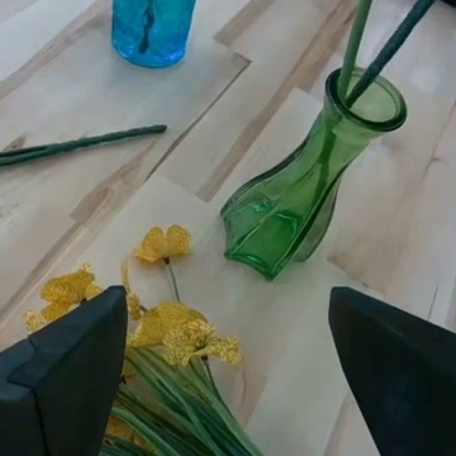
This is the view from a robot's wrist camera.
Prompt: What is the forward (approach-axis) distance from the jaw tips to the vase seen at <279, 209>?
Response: 0.118 metres

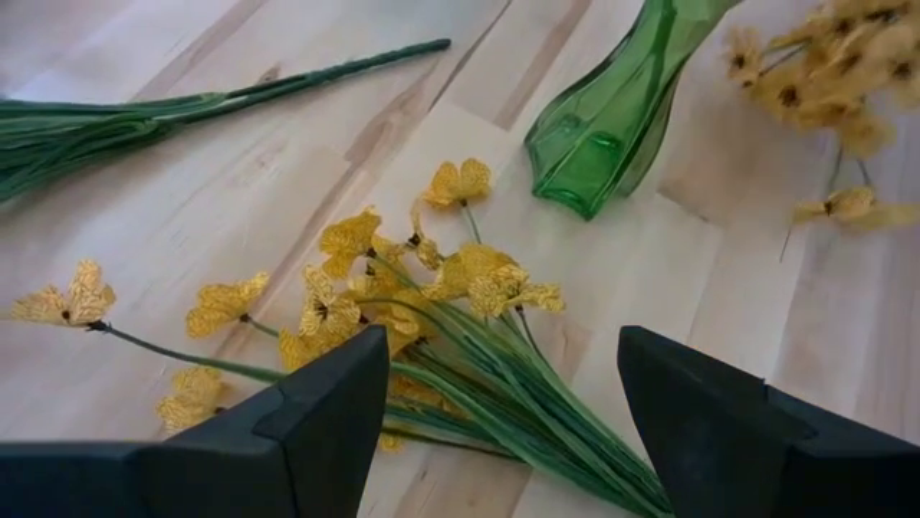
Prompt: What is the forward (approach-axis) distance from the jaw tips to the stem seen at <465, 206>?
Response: 0.135 metres

